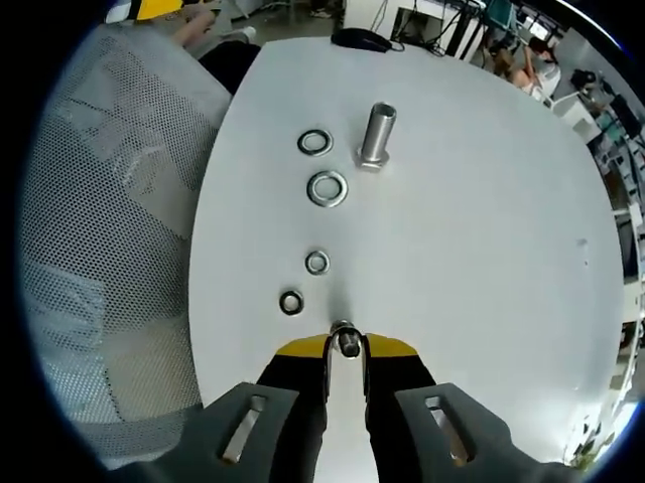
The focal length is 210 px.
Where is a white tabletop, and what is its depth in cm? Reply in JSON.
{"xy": [484, 252], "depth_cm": 17.7}
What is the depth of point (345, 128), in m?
0.206
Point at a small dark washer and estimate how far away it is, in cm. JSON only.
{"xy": [291, 301], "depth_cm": 16.0}
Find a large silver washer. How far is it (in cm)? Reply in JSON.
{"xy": [327, 188], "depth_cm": 18.5}
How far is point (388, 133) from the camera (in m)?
0.148
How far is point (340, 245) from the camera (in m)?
0.173
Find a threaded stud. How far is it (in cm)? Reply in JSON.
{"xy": [377, 135], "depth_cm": 15.0}
